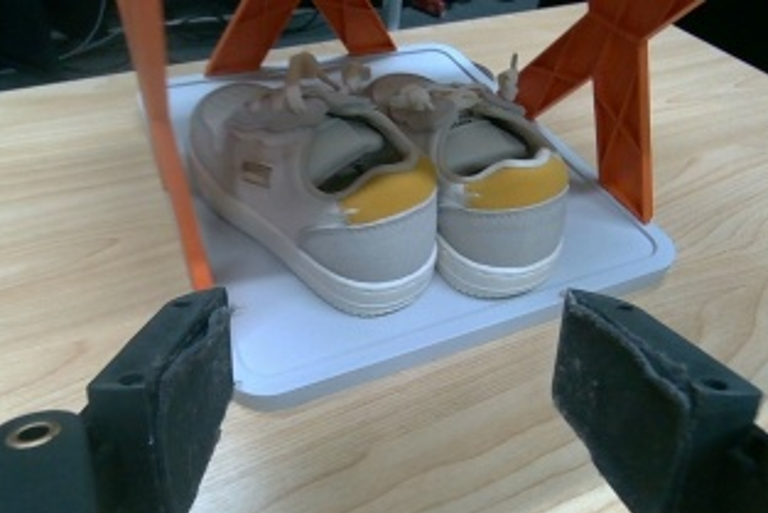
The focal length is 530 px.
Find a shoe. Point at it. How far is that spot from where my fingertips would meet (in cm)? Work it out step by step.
Where the fingertips would meet: pixel (391, 325), depth ~ 11.2 cm
Shoe: pixel (312, 173), depth ~ 21.4 cm
Ahead = object depth - fingertip depth = 21.4 - 11.2 = 10.2 cm
Right of the fingertips ~ -2.2 cm
Down from the fingertips ~ -5.5 cm
Total distance = sqrt(ahead**2 + right**2 + down**2) = sqrt(10.2**2 + (-2.2)**2 + (-5.5)**2) = 11.8 cm
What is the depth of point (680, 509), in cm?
6.9
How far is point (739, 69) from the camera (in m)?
0.44
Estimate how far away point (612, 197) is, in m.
0.30
